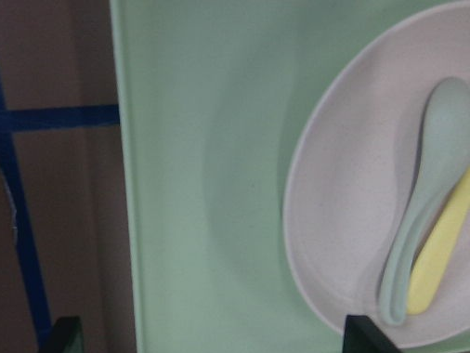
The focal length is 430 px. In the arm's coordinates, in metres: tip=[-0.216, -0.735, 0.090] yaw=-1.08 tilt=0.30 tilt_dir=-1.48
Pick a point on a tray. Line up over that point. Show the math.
Tray: pixel (223, 79)
Where the gripper would land: (165, 251)
Offset right in the image ≈ 0.030 m
Offset up in the image ≈ 0.086 m
Image right, in the arm's axes = (cos(yaw), sin(yaw)) = (cos(-1.08), sin(-1.08)) = (0.471, -0.882)
Image up, in the arm's axes = (-sin(yaw), cos(yaw)) = (0.882, 0.471)
Move = offset right × image right + offset up × image up = 0.030 × (0.471, -0.882) + 0.086 × (0.882, 0.471) = (0.090, 0.014) m
Goal = tip + move = (-0.216, -0.735) + (0.090, 0.014) = (-0.126, -0.721) m
Distance to move = √(0.090² + 0.014²) = 0.091 m
Lined up before moving (within 0.02 m)? 0.091 ≥ 0.02, so no
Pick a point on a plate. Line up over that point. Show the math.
Plate: pixel (351, 176)
Where the gripper would land: (165, 251)
Offset right in the image ≈ 0.109 m
Offset up in the image ≈ 0.032 m
Image right, in the arm's axes = (cos(yaw), sin(yaw)) = (cos(-1.08), sin(-1.08)) = (0.471, -0.882)
Image up, in the arm's axes = (-sin(yaw), cos(yaw)) = (0.882, 0.471)
Move = offset right × image right + offset up × image up = 0.109 × (0.471, -0.882) + 0.032 × (0.882, 0.471) = (0.080, -0.081) m
Goal = tip + move = (-0.216, -0.735) + (0.080, -0.081) = (-0.136, -0.816) m
Distance to move = √(0.080² + (-0.081)²) = 0.114 m
Lined up before moving (within 0.02 m)? 0.114 ≥ 0.02, so no
